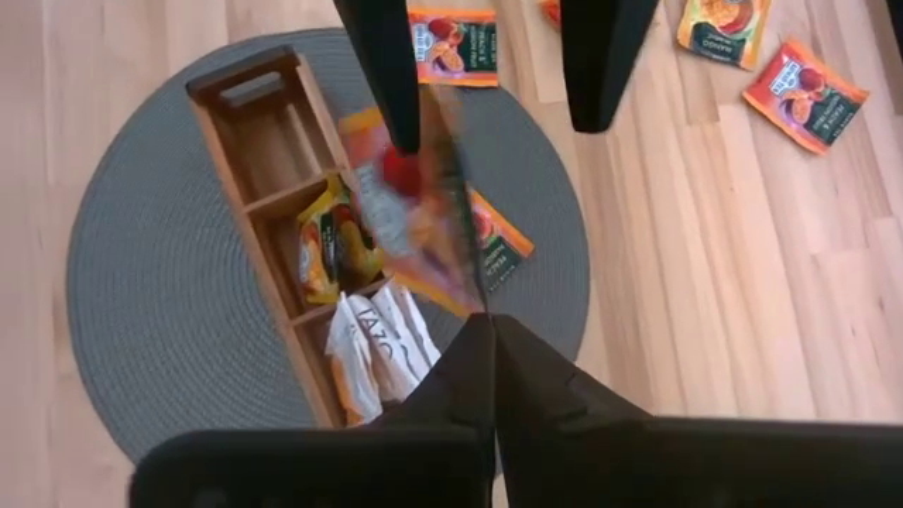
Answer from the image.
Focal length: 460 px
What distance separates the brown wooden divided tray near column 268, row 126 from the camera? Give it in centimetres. About 33.1 cm
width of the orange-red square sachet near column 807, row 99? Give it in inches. About 2.9 in
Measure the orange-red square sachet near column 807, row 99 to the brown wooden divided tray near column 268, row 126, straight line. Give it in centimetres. About 40.8 cm
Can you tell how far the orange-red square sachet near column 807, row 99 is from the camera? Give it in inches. About 13.7 in
